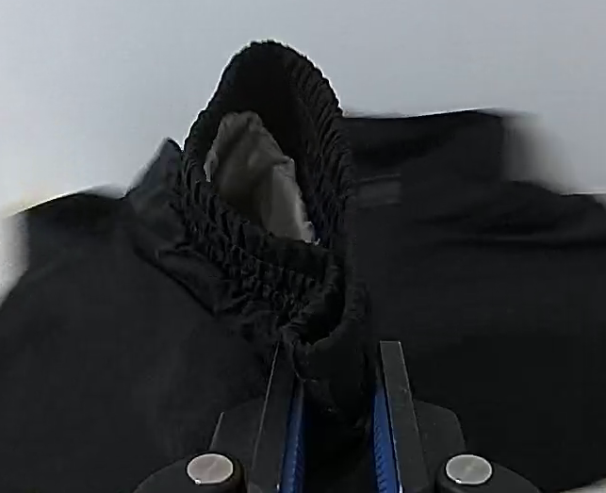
From where the picture was taken, the point at column 438, row 482 is about 81 mm away.
The point at column 433, row 362 lies at a distance from the point at column 489, row 318 of about 46 mm.
The point at column 438, row 482 lies at a distance from the point at column 90, row 372 of about 287 mm.
In camera coordinates, the point at column 68, row 293 has a depth of 386 mm.
The point at column 499, row 34 appears at a camera distance of 380 mm.
With the point at column 60, row 457 set to zero depth, the point at column 90, row 372 sits at 47 mm.
